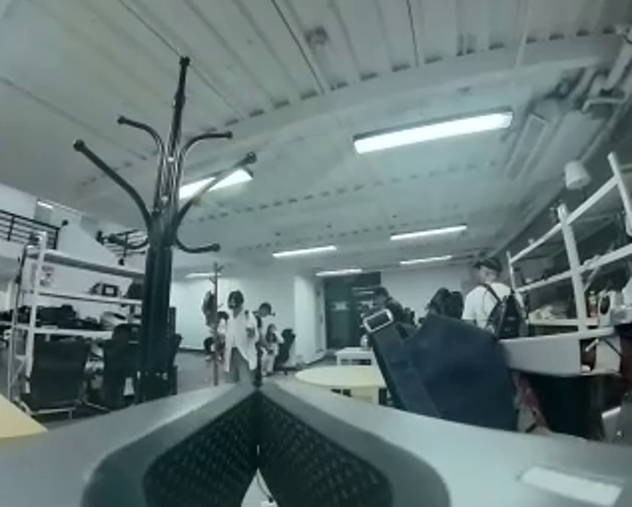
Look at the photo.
Prompt: How far apart are point column 82, row 98 and the coat stand seen at column 168, row 230 in real space, point to point?
Response: 2.32m

Prompt: How far back from the lens is point column 262, row 14?
Response: 1.46m

Prompt: Do you think point column 457, row 378 or the coat stand seen at column 168, row 230 is closer to the camera?
Response: point column 457, row 378

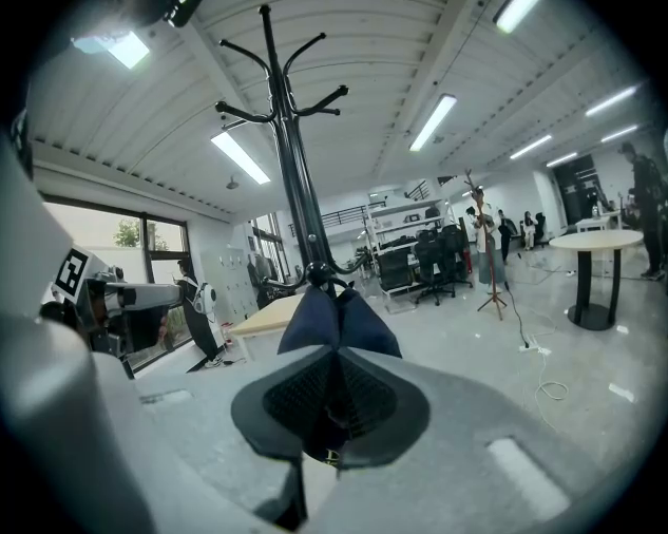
Prompt: How far apart are point column 258, row 248 and the coat stand seen at column 293, row 174 in real space, point to point?
Response: 4.46m

Prompt: How far back from the lens is point column 258, row 248?
Response: 4.19m

Prompt: Do you think point column 373, row 155 or the coat stand seen at column 293, row 174 is closer to the camera?
Response: the coat stand seen at column 293, row 174

